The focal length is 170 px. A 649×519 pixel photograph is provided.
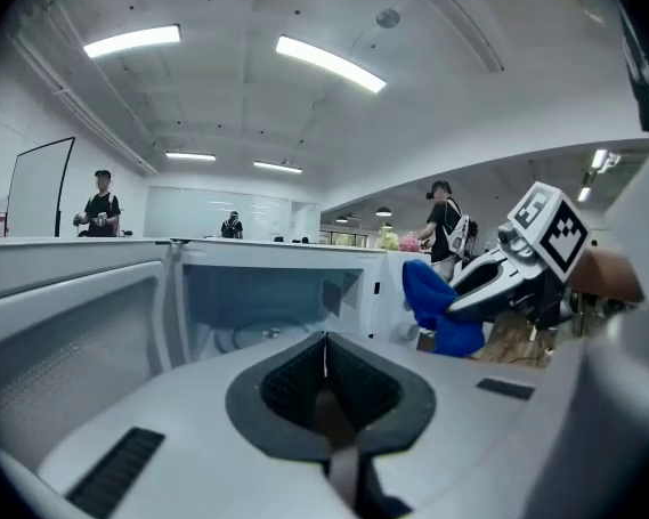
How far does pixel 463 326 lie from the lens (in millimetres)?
167

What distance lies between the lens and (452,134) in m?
1.732

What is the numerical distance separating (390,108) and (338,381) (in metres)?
3.947

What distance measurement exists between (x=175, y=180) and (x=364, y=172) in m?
5.134

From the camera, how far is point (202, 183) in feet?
13.050

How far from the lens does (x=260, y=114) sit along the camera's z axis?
9.342 ft

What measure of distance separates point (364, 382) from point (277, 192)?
5422 millimetres

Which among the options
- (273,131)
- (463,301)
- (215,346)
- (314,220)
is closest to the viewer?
(463,301)

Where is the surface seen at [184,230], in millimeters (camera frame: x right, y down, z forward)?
(-3817, -722, 3877)

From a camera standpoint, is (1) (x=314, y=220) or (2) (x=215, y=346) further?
(1) (x=314, y=220)

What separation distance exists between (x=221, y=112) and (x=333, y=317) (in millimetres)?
4523

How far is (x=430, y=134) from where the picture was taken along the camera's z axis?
202.9 cm

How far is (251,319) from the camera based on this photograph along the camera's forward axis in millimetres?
429

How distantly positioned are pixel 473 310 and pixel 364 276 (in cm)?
17.7

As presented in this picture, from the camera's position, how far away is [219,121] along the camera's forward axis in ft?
9.426

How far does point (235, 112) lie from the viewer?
2679 mm

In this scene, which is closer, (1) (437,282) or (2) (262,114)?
(1) (437,282)

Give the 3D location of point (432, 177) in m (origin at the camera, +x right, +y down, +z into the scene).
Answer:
(1.700, -1.263, 2.249)

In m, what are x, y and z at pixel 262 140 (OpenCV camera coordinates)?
(-1.642, -3.126, 3.810)

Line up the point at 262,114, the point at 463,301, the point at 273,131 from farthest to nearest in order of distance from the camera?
1. the point at 273,131
2. the point at 262,114
3. the point at 463,301

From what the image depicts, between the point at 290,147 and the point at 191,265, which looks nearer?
the point at 191,265

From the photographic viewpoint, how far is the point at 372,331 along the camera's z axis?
1.054 ft

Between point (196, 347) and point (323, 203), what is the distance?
18.275ft
